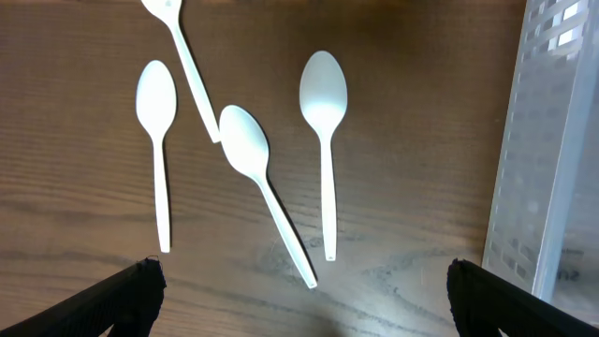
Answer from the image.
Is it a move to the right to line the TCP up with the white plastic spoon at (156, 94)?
no
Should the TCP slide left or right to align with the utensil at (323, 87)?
right
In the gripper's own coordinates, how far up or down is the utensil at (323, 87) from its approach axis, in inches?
up: 1.0 in
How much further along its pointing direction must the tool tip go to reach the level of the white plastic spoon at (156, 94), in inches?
roughly 7.5 in
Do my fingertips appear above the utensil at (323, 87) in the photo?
no
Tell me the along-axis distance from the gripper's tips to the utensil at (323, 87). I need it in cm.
roughly 17.2 cm
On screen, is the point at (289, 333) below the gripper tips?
yes
